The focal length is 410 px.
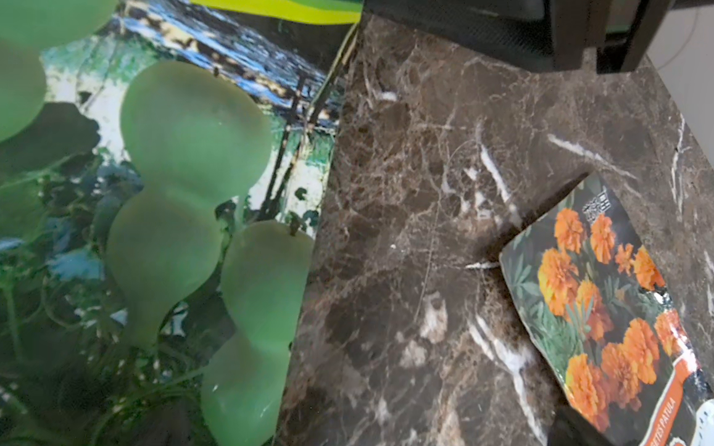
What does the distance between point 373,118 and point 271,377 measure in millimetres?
92

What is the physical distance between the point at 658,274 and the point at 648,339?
3.4 centimetres

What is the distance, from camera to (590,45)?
0.381ft

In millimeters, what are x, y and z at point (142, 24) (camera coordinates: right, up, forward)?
(-61, 53, 116)

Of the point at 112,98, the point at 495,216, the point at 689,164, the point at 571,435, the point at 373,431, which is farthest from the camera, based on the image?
the point at 689,164

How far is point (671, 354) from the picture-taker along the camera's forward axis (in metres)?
0.223

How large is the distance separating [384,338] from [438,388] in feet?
0.086

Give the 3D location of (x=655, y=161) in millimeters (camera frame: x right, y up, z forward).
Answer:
(202, 39, 275)

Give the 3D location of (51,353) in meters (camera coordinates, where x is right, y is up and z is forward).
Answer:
(-0.067, -0.027, 0.094)

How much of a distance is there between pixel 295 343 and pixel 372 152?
6.9 centimetres

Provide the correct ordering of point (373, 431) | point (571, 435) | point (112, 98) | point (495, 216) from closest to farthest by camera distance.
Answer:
point (571, 435) → point (112, 98) → point (373, 431) → point (495, 216)

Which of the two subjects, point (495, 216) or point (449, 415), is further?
point (495, 216)

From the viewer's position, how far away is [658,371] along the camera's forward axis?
8.30 inches

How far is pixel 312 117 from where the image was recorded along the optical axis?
0.464 feet

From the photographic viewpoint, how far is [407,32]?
17.8 centimetres

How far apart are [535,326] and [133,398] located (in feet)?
0.466

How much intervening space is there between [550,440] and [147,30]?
5.73 inches

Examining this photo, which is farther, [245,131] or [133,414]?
[245,131]

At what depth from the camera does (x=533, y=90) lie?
218mm

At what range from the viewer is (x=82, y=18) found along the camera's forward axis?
109 millimetres

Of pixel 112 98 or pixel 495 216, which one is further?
pixel 495 216

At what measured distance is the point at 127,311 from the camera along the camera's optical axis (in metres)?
0.103

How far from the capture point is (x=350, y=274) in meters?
0.137
